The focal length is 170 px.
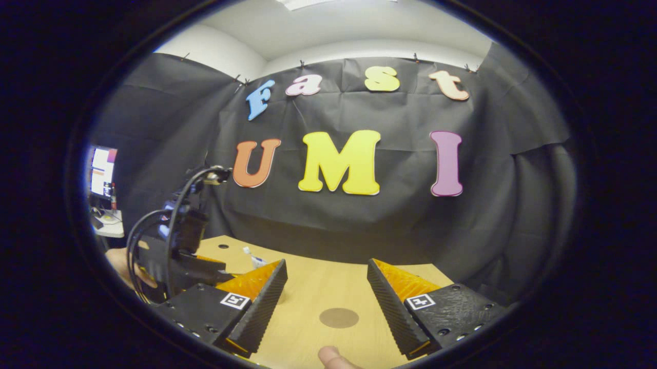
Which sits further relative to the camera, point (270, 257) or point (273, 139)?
point (273, 139)

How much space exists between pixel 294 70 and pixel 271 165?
850mm

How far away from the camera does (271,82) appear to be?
0.93 metres

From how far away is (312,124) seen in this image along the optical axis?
30.71 inches

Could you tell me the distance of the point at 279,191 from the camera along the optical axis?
0.78 metres

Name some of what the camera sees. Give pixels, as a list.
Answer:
- coaster (339,318)

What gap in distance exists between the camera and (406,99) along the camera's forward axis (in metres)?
0.65

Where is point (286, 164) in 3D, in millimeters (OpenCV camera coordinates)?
(-222, -138, 794)

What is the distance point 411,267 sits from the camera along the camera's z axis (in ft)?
1.90

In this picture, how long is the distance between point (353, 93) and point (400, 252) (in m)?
0.92

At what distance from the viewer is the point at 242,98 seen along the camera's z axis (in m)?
0.99

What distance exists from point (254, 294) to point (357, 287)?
1.643ft

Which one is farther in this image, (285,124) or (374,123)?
(285,124)

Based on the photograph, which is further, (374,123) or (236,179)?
(236,179)

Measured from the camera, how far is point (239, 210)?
83.4 cm

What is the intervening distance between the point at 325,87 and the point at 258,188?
0.76 meters

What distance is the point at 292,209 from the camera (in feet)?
2.45

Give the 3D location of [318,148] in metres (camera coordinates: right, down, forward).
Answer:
(-0.056, -0.213, 0.745)
